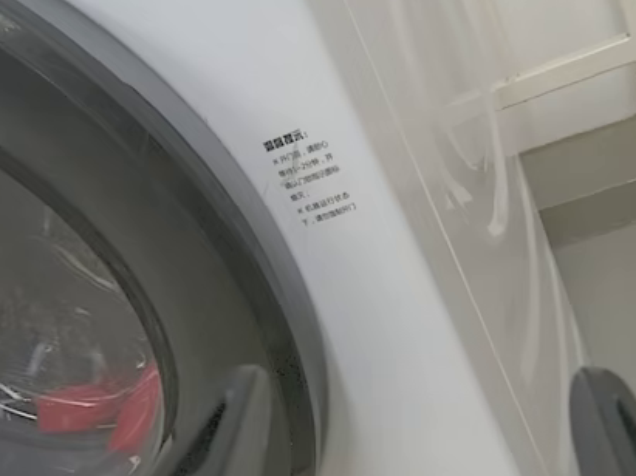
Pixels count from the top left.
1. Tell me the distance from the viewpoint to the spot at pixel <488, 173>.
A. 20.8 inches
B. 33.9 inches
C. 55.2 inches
A
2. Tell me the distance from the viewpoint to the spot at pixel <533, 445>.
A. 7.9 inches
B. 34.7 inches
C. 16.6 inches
C
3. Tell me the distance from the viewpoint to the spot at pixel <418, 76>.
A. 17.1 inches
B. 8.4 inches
A
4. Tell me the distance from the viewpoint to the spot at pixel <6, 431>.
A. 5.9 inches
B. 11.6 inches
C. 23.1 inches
C
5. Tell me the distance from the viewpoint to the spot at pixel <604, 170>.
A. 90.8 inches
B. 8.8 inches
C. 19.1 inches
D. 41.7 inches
D
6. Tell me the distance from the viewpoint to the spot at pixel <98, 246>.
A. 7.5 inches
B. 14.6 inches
B
